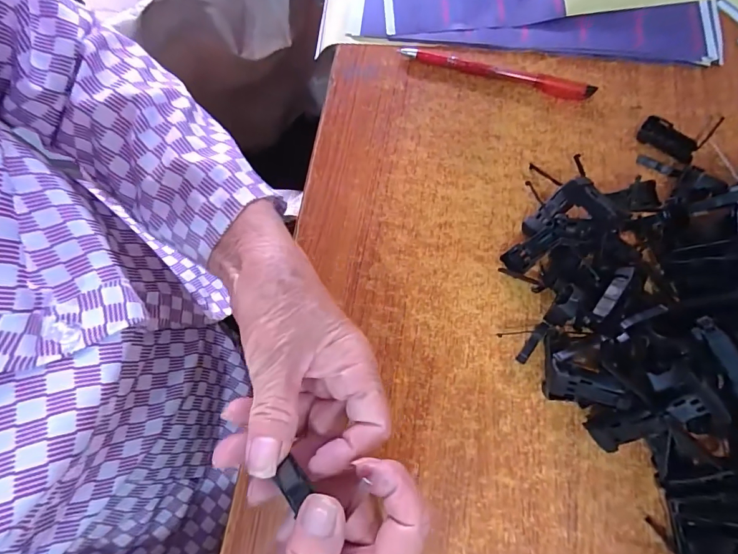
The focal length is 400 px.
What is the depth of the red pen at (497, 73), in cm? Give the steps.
Edge pixels: (399, 50), (592, 96)
True size across the line of sight: about 18.0 cm
Size in pixels = sqrt((592 - 399)^2 + (96 - 50)^2) = 198 px
Depth = focal length * true size / size in pixels = 400 * 18.0 / 198 = 36.4 cm
